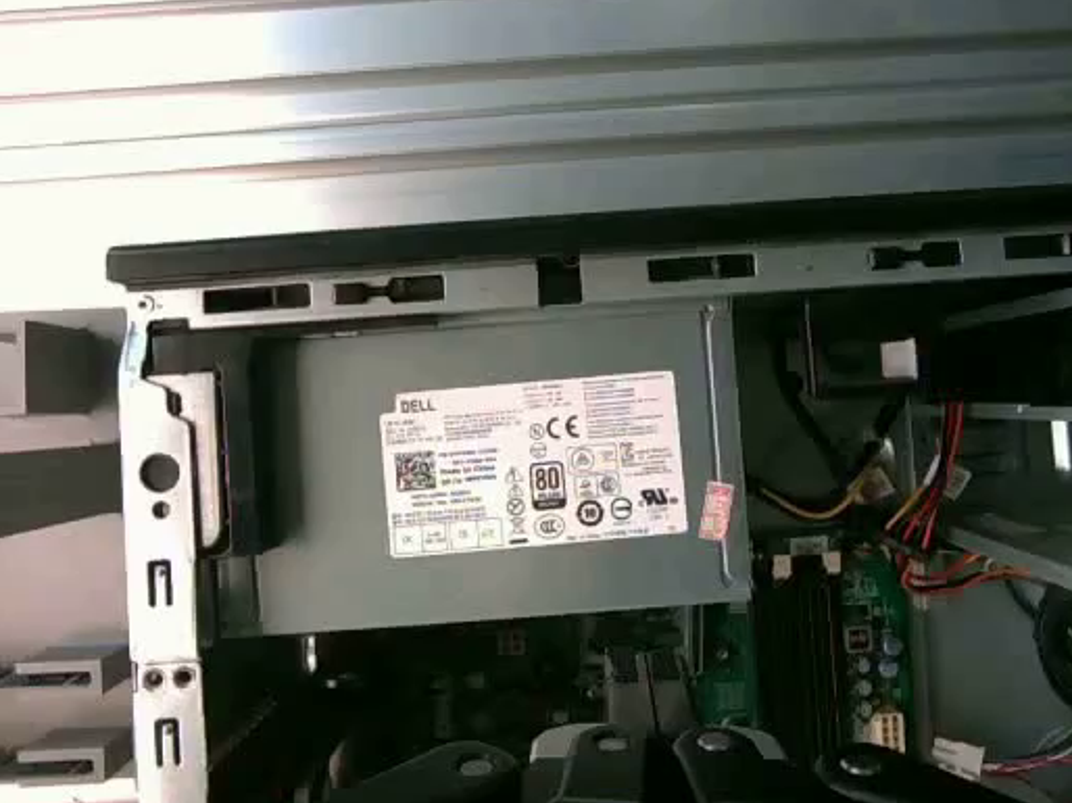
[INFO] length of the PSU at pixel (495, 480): 5 in
